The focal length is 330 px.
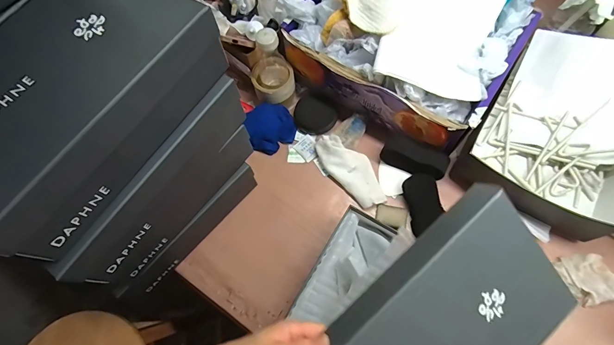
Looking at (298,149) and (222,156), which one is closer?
(222,156)

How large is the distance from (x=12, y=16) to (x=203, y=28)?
20.7cm

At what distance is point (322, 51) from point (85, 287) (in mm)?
1311

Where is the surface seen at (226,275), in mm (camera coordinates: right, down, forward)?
(-151, 194, 617)

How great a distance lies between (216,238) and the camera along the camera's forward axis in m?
0.646

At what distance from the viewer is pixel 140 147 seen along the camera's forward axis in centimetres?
36.5

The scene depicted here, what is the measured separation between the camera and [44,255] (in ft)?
1.064

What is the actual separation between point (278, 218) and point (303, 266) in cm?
10.7

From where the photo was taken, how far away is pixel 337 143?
0.664 metres

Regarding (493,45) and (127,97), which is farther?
(493,45)

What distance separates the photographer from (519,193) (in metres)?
0.626

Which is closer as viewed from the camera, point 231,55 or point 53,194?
point 53,194

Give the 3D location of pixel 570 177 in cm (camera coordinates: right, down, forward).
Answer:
(50.4, 1.0, 62.9)

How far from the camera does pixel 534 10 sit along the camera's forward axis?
61.5 centimetres

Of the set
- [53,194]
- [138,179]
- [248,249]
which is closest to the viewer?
[53,194]

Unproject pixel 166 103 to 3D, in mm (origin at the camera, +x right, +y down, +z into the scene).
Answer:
(-155, -76, 362)

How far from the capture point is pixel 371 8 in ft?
1.883

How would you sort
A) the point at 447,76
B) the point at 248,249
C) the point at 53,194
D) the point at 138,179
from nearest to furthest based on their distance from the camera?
1. the point at 53,194
2. the point at 138,179
3. the point at 447,76
4. the point at 248,249

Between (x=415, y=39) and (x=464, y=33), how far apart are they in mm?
99

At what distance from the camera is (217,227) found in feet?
2.155

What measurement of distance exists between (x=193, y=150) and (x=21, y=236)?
19.5 centimetres

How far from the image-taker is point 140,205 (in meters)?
0.398

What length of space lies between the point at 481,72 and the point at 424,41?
11.3 centimetres
